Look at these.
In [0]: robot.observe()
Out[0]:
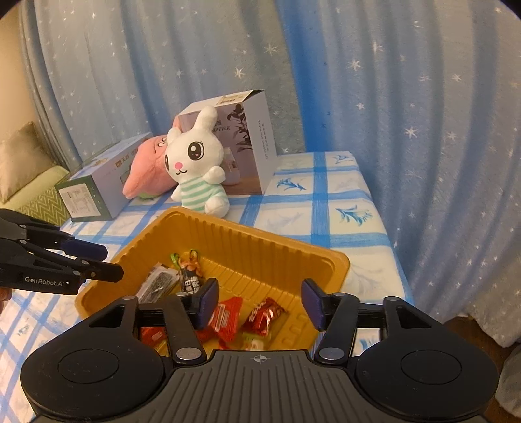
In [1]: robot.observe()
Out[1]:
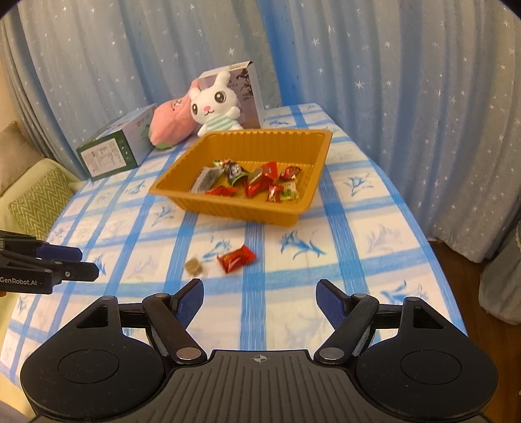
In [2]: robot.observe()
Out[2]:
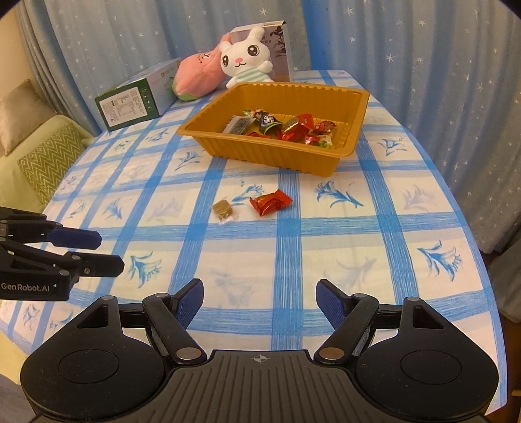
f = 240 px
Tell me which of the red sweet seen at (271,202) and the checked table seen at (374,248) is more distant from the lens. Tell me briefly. Farther: the red sweet
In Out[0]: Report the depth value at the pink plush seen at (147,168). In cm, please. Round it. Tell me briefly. 48 centimetres from the camera.
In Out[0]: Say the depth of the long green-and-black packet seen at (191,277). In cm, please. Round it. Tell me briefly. Roughly 29 centimetres from the viewpoint.
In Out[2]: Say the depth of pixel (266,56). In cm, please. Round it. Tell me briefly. It's 46 centimetres away.
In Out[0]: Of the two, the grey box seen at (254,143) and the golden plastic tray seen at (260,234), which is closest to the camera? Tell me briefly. The golden plastic tray is in front.
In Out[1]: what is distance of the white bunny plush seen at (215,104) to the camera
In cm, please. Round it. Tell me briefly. 51 centimetres.
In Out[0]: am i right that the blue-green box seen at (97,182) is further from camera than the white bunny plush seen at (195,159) Yes.
